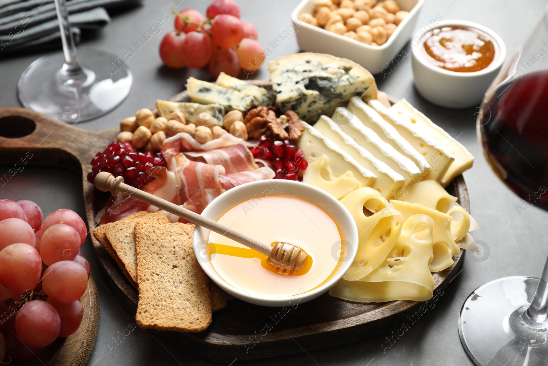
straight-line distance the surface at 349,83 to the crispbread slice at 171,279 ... 9.2 inches
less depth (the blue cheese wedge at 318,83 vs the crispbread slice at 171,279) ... The crispbread slice
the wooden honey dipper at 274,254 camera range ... 18.5 inches
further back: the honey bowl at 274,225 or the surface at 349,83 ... The surface at 349,83
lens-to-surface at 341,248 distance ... 19.2 inches
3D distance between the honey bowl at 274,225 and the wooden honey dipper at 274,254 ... 1.5 inches
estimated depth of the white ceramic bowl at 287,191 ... 20.6 inches
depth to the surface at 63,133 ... 24.0 inches
